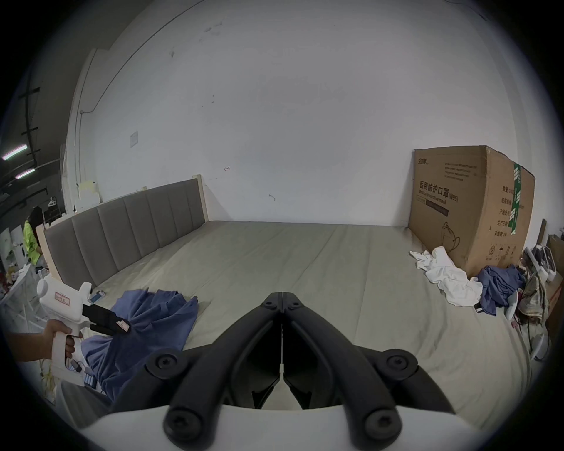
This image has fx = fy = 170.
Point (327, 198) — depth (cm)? Around 101.9 centimetres.
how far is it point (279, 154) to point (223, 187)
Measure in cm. Around 50.1 centimetres.
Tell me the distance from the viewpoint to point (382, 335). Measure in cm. About 29.6 centimetres.
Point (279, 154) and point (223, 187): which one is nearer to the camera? Point (279, 154) is closer.
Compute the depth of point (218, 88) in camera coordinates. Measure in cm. Estimated at 91.6 centimetres.
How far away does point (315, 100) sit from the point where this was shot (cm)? Close to 81.3 centimetres.
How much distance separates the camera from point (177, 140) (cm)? 115.6 centimetres, roughly.
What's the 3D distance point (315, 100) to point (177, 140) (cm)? Estimated: 116.8 centimetres.
